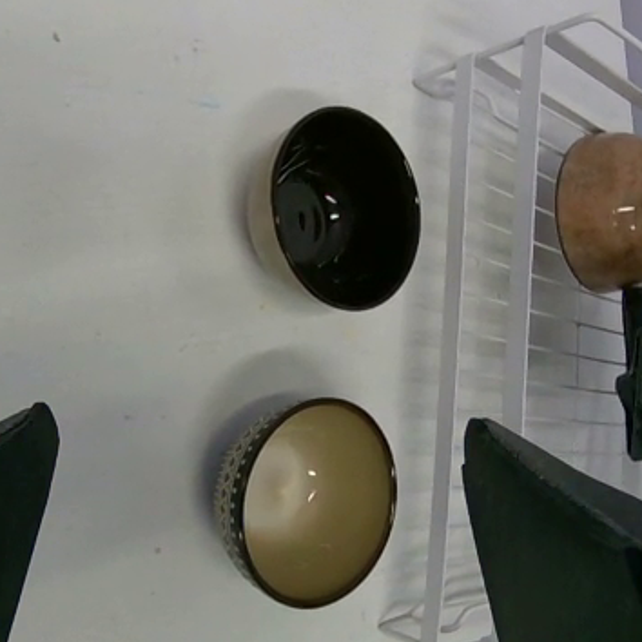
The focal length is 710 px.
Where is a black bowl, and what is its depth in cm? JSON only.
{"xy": [343, 205], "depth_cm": 44.1}
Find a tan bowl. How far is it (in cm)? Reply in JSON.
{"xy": [316, 501], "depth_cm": 43.1}
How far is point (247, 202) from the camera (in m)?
0.423
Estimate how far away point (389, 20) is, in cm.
50.1
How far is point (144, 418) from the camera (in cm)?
37.9
